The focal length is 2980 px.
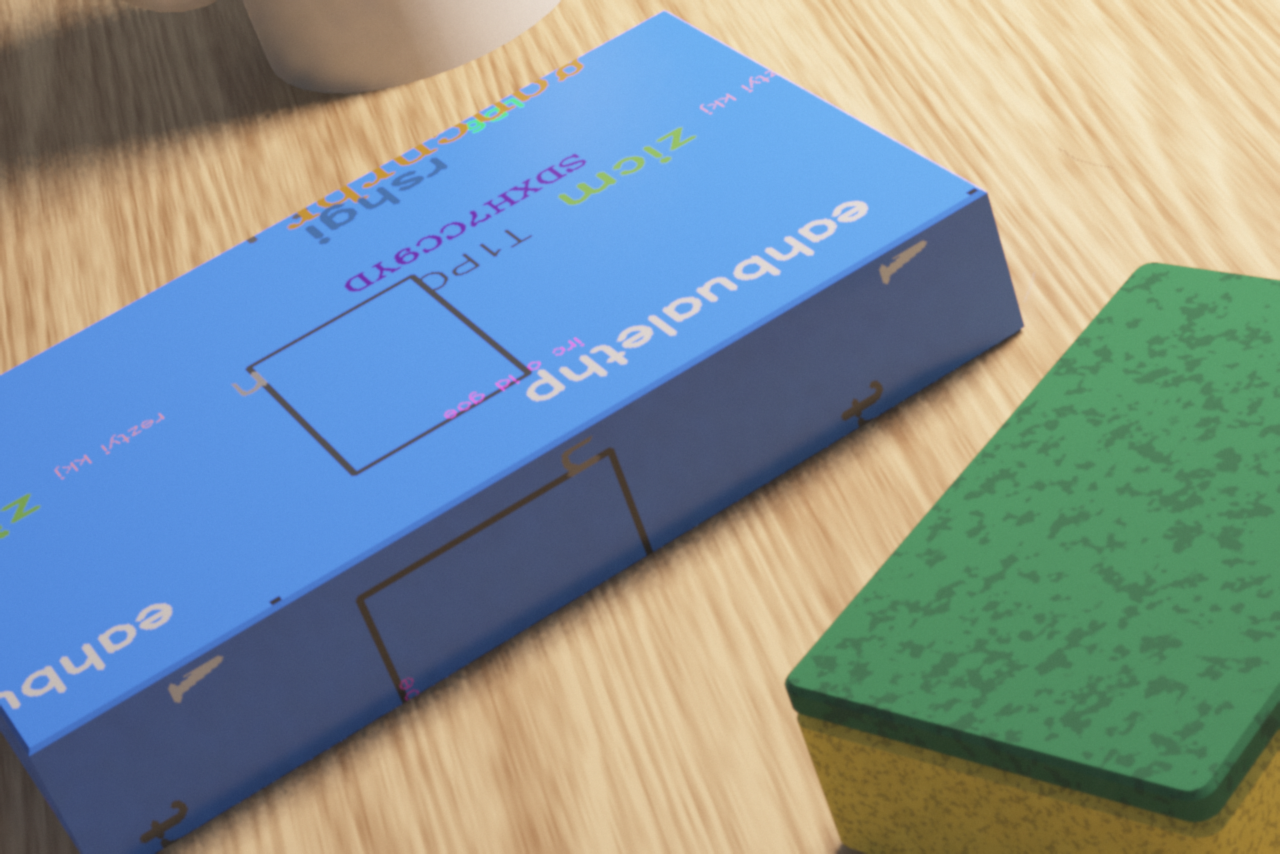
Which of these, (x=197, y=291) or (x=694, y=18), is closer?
(x=197, y=291)

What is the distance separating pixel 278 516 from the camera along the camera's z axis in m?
0.528

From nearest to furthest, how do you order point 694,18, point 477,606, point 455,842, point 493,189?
point 455,842
point 477,606
point 493,189
point 694,18

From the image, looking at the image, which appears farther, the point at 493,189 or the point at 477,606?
the point at 493,189

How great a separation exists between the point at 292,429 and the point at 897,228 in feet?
0.384

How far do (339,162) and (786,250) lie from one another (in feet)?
0.604

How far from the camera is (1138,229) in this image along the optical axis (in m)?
0.578

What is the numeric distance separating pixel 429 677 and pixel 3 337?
20.0 centimetres

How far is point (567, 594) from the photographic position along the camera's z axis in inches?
21.03

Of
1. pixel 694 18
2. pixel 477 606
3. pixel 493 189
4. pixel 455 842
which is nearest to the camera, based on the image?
pixel 455 842

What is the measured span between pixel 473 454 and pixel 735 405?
49 mm

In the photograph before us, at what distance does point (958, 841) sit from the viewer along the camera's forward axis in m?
0.441

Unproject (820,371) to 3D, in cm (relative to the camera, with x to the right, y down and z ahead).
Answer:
(3.3, -1.0, 54.2)

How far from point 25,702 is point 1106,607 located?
18.7cm

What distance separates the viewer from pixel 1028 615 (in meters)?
0.440

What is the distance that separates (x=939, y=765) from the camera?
17.00 inches

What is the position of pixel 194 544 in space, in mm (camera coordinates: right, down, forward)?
(-79, 21, 528)

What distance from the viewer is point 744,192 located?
1.867 feet

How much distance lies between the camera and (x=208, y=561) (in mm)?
523

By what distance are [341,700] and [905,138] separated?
190 millimetres

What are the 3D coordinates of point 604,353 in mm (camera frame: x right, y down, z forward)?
(-6, -13, 538)

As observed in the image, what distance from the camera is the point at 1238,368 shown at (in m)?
0.473
